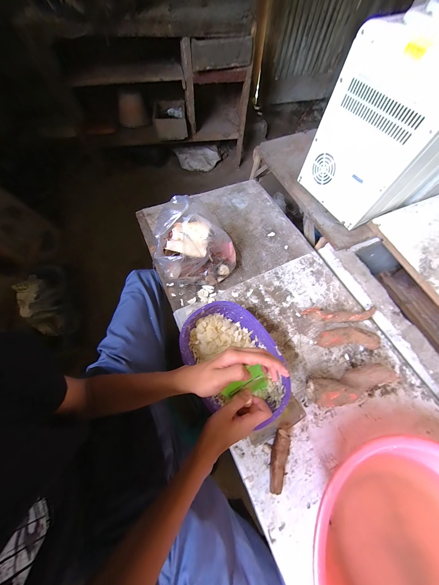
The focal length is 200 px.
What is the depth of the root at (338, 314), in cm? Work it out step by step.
Edges: (300, 314), (375, 313)
True size ~ 22.8 cm
Apparent size = sqrt((375 - 300)**2 + (314 - 313)**2) = 75 px
Depth = focal length * true size / apparent size = 200 * 22.8 / 75 = 60.8 cm
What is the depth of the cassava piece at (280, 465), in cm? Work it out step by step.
Edges: (284, 429), (273, 494)
True size ~ 15.1 cm
Apparent size = sqrt((284 - 273)**2 + (494 - 429)**2) = 66 px
Depth = focal length * true size / apparent size = 200 * 15.1 / 66 = 45.8 cm
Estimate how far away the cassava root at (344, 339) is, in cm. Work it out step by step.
Edges: (317, 336), (379, 338)
True size ~ 18.0 cm
Apparent size = sqrt((379 - 317)**2 + (338 - 336)**2) = 62 px
Depth = focal length * true size / apparent size = 200 * 18.0 / 62 = 58.1 cm
